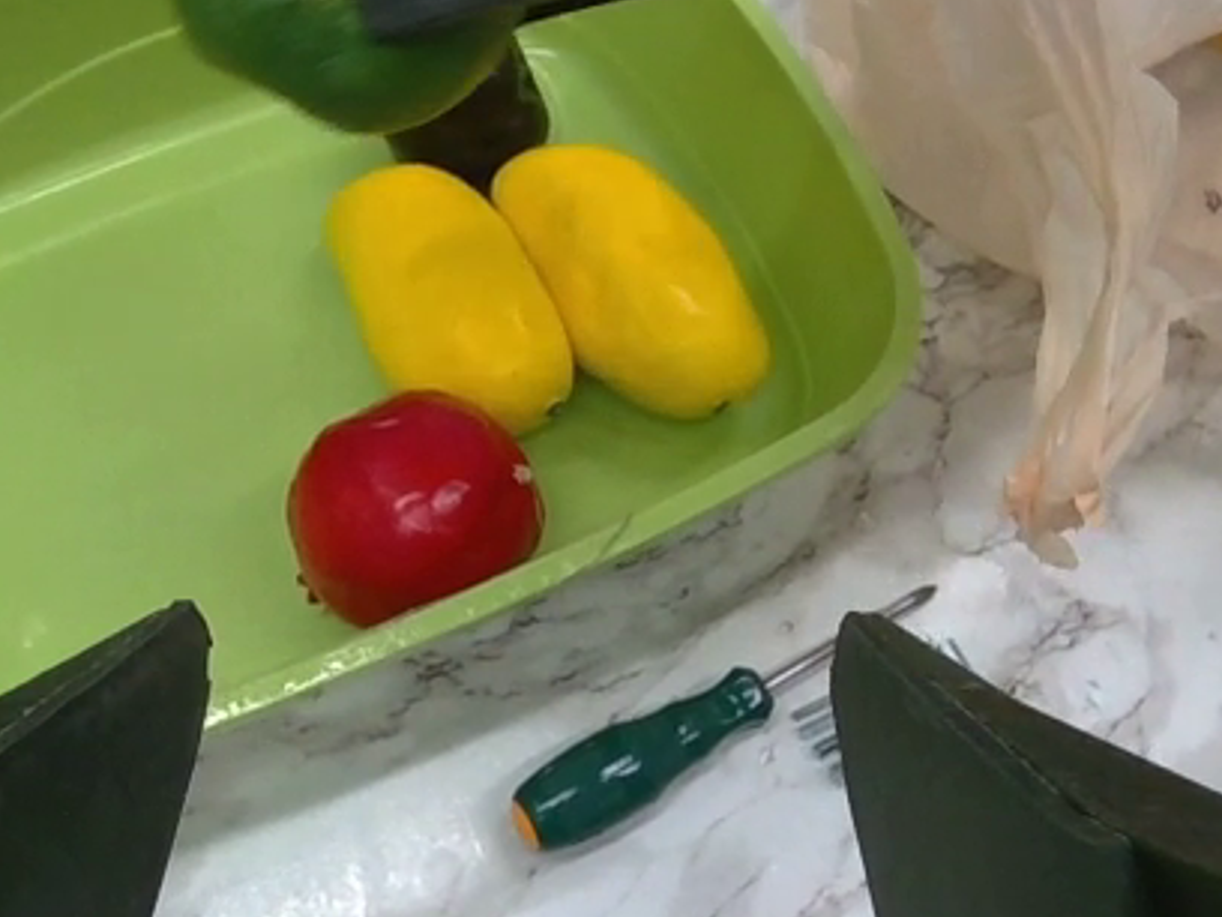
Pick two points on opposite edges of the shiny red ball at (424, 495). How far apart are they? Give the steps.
Real span ≈ 7.1 cm
Opposite edges: (295, 548), (522, 455)
Span in the image = √((522 - 295)² + (548 - 455)²) = 245 px
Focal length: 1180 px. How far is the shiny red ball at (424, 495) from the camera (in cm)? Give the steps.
Depth = focal length · real span / span in the image = 1180 · 7.1 / 245 = 34.2 cm
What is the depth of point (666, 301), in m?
0.376
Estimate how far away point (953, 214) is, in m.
0.428
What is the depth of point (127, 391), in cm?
42.0
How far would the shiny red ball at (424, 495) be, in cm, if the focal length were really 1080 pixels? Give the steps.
Depth = focal length · real span / span in the image = 1080 · 7.1 / 245 = 31.3 cm
